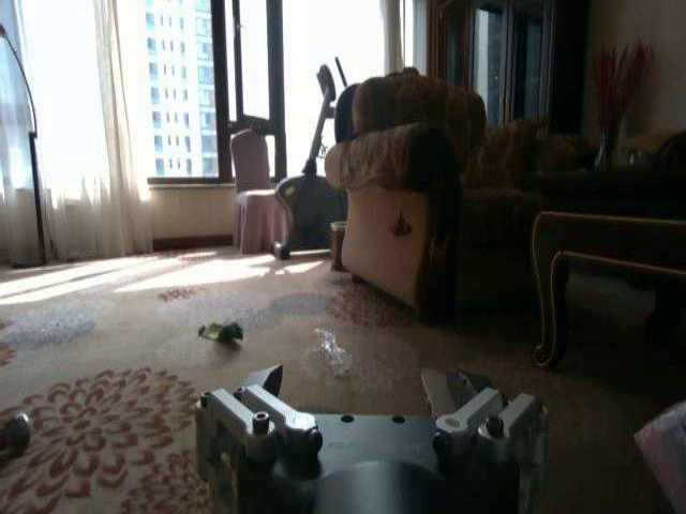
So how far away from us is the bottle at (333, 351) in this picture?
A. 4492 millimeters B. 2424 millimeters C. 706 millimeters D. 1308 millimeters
D
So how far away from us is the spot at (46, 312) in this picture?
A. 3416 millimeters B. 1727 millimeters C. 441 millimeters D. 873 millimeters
B
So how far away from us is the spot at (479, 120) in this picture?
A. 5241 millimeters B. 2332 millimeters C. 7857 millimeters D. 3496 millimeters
B
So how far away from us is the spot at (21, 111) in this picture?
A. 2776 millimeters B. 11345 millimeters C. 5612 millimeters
A
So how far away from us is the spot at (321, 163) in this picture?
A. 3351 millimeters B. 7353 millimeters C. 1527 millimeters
A
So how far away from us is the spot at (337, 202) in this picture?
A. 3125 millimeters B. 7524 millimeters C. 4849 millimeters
A
